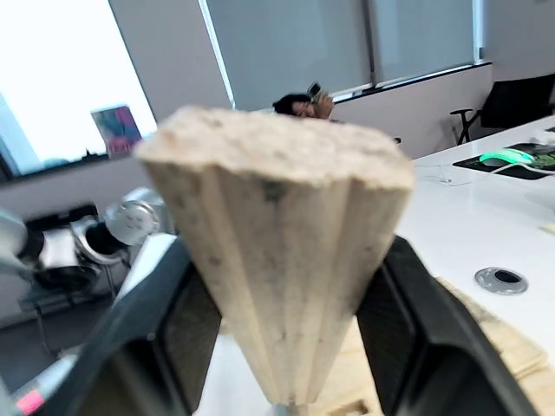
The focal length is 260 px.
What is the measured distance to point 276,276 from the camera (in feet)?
0.202

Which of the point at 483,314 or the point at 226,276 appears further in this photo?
the point at 483,314

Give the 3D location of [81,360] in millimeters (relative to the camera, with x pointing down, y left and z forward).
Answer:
(26, 38, 49)

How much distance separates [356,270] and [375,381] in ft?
0.107

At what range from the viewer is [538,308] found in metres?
0.301

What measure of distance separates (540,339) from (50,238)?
603 millimetres

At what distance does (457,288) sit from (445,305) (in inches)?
14.64

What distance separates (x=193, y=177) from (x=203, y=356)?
4.7 cm

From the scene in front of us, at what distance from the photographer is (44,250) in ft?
1.152

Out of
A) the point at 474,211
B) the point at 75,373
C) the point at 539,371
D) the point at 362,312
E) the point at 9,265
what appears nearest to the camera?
the point at 75,373

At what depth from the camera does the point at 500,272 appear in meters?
0.364

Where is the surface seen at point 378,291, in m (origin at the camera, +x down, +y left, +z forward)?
(0.017, -0.024, 0.064)

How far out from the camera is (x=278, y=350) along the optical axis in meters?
0.088

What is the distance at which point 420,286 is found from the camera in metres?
0.059

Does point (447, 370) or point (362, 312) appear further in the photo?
point (362, 312)

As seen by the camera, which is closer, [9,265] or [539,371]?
[539,371]

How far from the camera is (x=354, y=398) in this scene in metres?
0.238

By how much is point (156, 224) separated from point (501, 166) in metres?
0.852

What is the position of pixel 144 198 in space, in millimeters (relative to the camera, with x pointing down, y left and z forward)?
(-31, 190, 365)

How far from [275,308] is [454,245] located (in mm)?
482

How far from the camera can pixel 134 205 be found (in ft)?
1.153

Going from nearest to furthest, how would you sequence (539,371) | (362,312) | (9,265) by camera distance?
(362,312) < (539,371) < (9,265)

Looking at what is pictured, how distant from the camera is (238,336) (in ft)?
0.283
